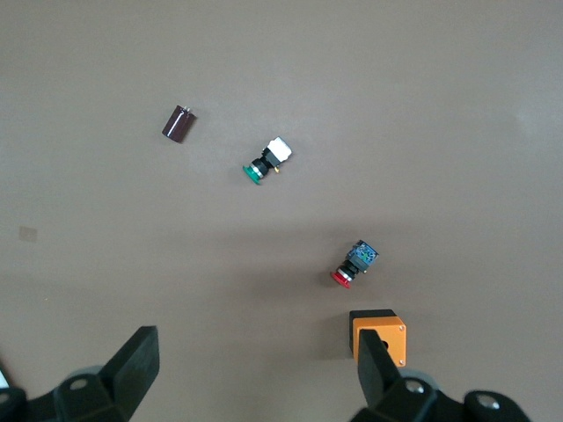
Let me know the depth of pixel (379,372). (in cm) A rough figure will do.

It's about 11 centimeters away.

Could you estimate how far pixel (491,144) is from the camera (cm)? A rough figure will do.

Looks like 56 centimeters.

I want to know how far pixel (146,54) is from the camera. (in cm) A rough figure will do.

Approximately 54 centimeters.

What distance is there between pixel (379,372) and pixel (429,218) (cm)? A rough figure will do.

~51 centimeters

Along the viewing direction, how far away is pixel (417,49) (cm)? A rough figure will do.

The camera is 54 centimeters from pixel (417,49).

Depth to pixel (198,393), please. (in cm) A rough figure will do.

61 centimeters from the camera.

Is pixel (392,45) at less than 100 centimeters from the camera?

Yes.

